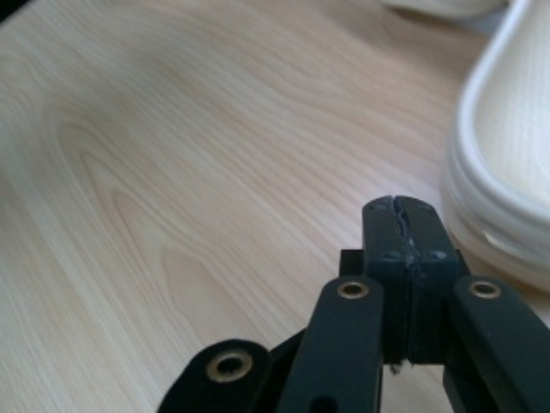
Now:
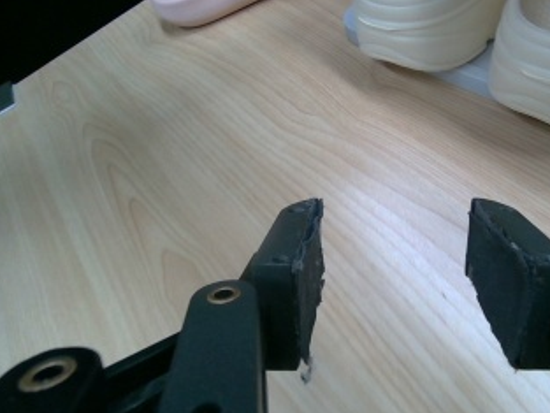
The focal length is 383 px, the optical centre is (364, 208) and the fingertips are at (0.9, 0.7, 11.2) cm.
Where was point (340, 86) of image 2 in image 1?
[348, 43]
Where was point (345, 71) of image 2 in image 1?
[352, 24]
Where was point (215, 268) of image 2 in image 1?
[227, 265]
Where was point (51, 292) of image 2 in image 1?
[33, 308]
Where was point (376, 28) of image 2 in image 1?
out of view
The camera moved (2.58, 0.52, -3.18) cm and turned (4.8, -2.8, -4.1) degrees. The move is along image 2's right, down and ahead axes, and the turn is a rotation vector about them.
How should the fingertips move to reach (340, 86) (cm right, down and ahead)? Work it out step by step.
In image 1: (348, 43)
Lens distortion: small
Without the rotation = (348, 43) rotated by (-4.8, 2.8, 4.1) degrees = (377, 80)
Shift in x = 377 - 340 = 37 px
Pixels from centre = 377 - 364 = 13 px
Depth = (focal length · move right - pixels from centre · move ahead) / shift = (383 · 2.58 - 13 · (-3.18)) / 37 = (988.14 - (-41.34)) / 37 = 1029.48 / 37 = 27.8 cm
Right of the camera = (x - centre x) · depth / focal length = (340 - 364) · 27.8 / 383 = -1.7 cm
Down from the camera = (y - centre y) · depth / focal length = (86 - 208) · 27.8 / 383 = -8.9 cm
From the fingertips = (right, down, depth) - fingertips = (-1.7, -8.9, 27.8) - (0.9, 0.7, 11.2) = (-2.6, -9.6, 16.6) cm
Between the fingers? no
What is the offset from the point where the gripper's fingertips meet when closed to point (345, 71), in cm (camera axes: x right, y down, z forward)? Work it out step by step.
In image 1: (352, 24)
Lens distortion: small
Without the rotation = (352, 24) rotated by (-4.8, 2.8, 4.1) degrees = (382, 62)
Shift in x = 382 - 345 = 37 px
Pixels from centre = 382 - 364 = 18 px
Depth = (focal length · move right - pixels from centre · move ahead) / shift = (383 · 2.58 - 18 · (-3.18)) / 37 = (988.14 - (-57.24)) / 37 = 1045.38 / 37 = 28.3 cm
Right of the camera = (x - centre x) · depth / focal length = (345 - 364) · 28.3 / 383 = -1.4 cm
Down from the camera = (y - centre y) · depth / focal length = (71 - 208) · 28.3 / 383 = -10.1 cm
From the fingertips = (right, down, depth) - fingertips = (-1.4, -10.1, 28.3) - (0.9, 0.7, 11.2) = (-2.3, -10.8, 17.1) cm
Between the fingers? no
